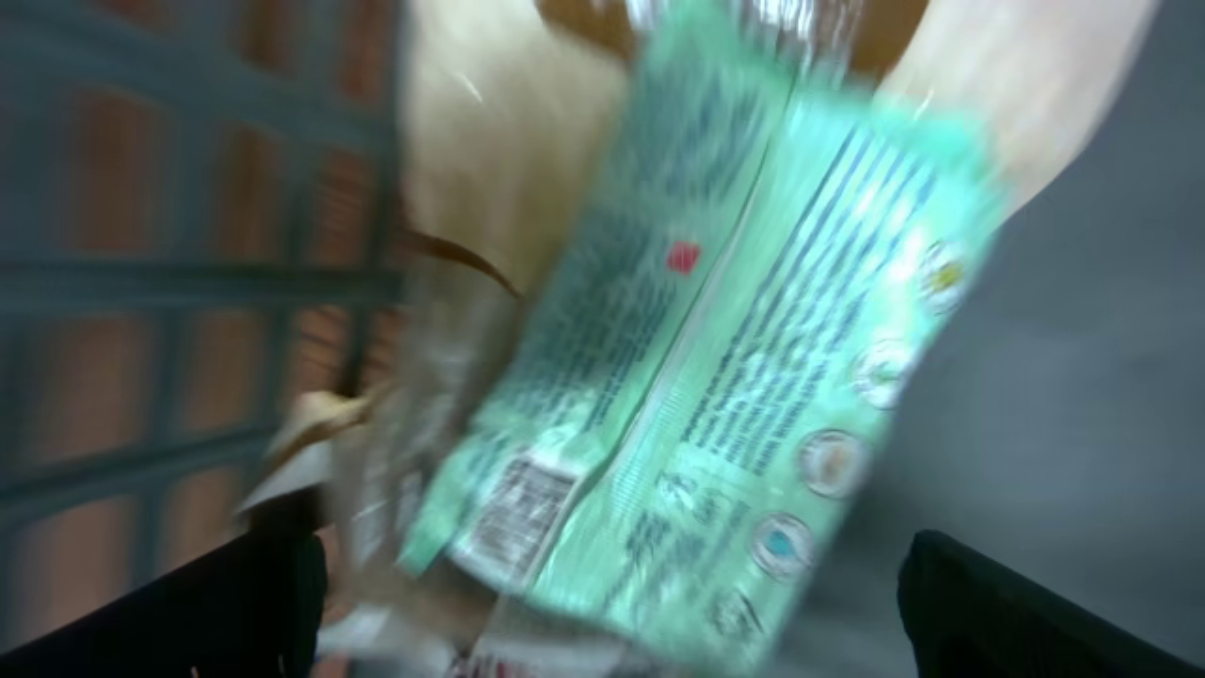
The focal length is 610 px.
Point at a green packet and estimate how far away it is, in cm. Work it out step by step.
Position in the image: (650, 477)
Opposite edges: (583, 618), (847, 91)
Size in the image = sqrt((847 - 583)^2 + (618 - 91)^2) = 589 px
Real size ≈ 11.1 cm
Depth = focal length * real size / size in the image = 610 * 11.1 / 589 = 11.5 cm
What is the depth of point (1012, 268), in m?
0.140
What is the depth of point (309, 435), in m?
0.145
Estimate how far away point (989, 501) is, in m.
0.147
